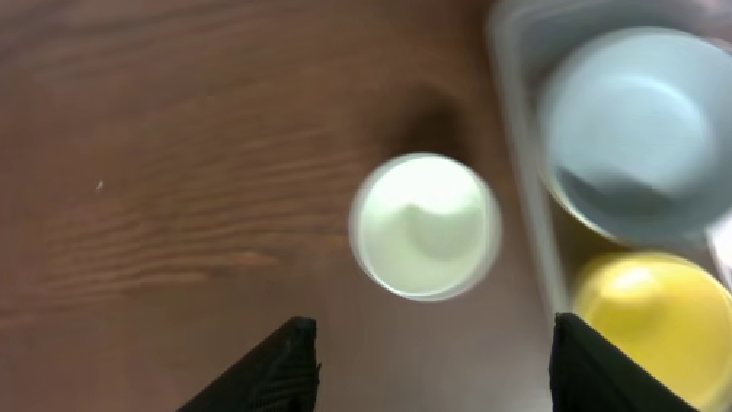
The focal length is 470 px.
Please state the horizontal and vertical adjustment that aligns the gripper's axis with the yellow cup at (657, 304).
The gripper should go 4.7 in to the right and 3.6 in down.
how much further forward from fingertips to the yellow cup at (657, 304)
Roughly 4.5 in ahead of the tips.
